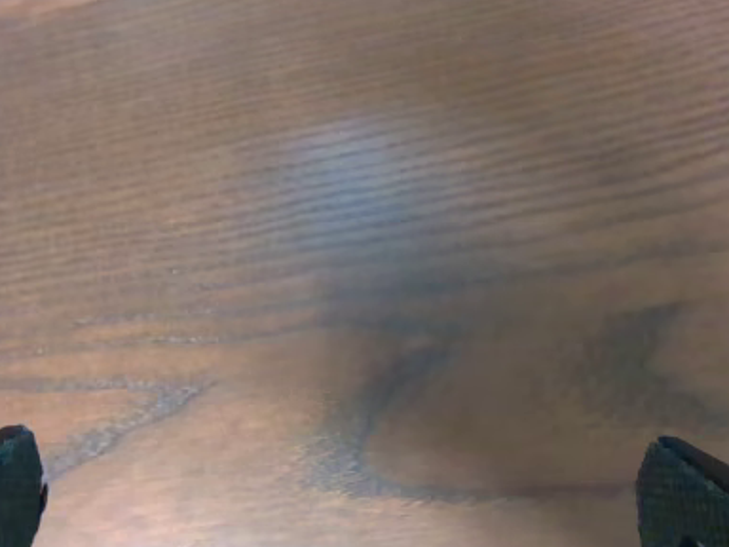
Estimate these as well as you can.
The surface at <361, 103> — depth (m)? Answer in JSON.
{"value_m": 0.238}
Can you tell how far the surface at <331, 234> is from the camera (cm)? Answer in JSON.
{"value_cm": 22.3}
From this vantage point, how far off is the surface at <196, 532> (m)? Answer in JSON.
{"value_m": 0.195}
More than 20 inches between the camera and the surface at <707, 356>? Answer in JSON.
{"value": false}
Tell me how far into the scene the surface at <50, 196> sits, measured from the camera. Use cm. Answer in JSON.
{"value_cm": 23.6}
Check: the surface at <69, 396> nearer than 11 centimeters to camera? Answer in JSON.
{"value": false}
